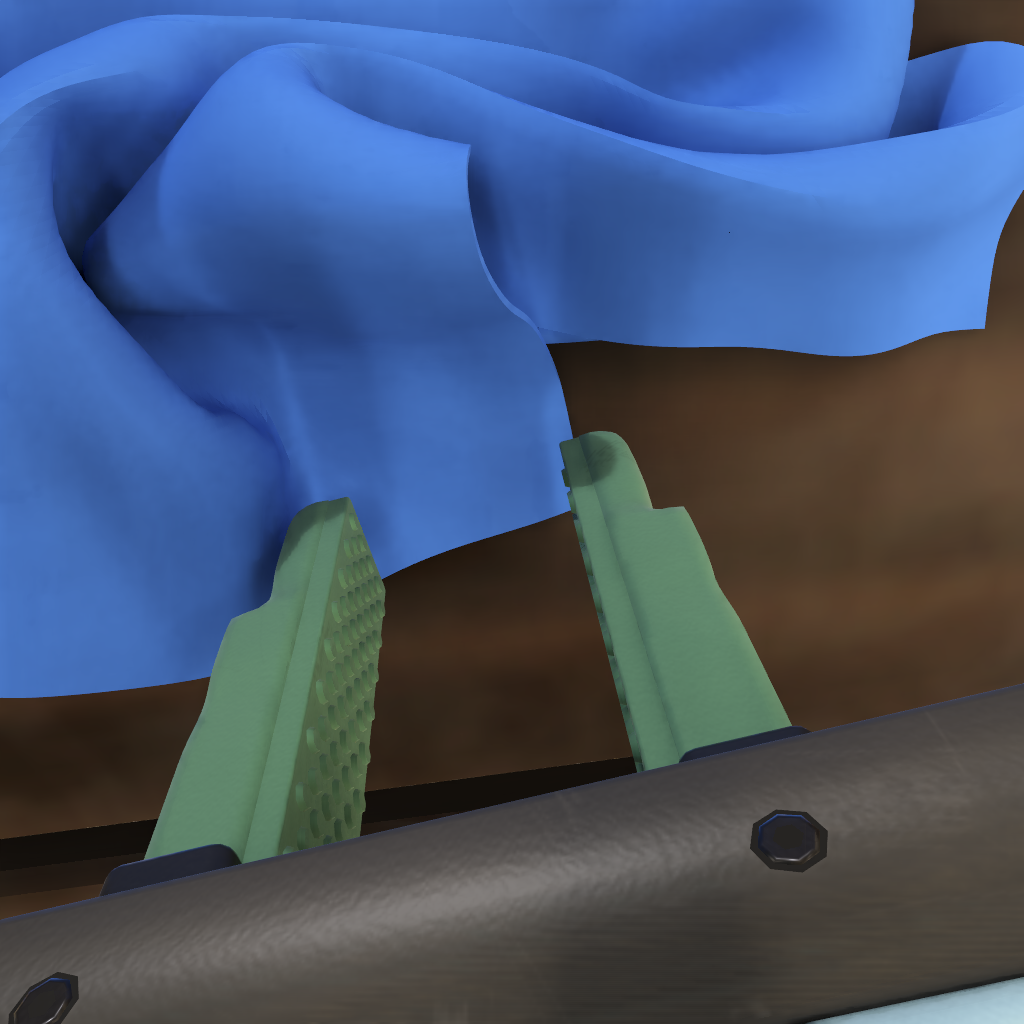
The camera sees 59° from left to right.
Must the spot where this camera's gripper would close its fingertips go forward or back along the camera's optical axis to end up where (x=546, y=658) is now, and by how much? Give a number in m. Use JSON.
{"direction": "forward", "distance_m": 0.033}

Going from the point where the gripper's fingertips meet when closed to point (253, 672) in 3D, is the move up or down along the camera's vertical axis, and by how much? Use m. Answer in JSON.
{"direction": "down", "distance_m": 0.019}

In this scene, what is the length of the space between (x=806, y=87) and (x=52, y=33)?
4.08 inches

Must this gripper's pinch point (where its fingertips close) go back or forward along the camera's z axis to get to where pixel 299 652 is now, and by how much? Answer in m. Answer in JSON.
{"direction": "back", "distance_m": 0.040}

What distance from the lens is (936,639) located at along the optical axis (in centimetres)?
18.9

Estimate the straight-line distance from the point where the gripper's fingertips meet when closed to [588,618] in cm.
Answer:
4.2

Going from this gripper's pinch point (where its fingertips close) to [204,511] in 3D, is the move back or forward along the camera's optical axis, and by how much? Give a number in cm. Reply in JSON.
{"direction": "back", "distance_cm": 2.6}

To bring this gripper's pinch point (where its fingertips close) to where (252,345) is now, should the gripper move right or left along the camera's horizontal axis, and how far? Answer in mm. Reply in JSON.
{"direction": "left", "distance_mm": 35}

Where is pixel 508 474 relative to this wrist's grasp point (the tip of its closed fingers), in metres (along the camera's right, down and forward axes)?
(0.007, -0.008, 0.011)

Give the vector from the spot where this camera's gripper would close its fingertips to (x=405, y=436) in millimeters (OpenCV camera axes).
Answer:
(-12, -14, 7)

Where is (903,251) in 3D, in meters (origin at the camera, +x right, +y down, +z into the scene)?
(0.055, -0.037, 0.127)

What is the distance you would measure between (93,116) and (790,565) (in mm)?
139

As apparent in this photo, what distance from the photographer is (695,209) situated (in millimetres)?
118

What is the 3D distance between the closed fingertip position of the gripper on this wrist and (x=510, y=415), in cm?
2.0

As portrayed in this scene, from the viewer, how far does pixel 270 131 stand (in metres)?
0.107

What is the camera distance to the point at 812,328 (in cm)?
14.0

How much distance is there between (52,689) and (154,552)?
0.025 m

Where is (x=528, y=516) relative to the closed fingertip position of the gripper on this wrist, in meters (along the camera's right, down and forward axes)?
(0.010, 0.000, 0.015)

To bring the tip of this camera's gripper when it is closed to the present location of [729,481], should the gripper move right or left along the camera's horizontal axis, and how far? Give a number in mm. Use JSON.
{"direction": "right", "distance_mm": 48}

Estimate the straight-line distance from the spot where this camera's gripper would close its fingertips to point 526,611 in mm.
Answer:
35
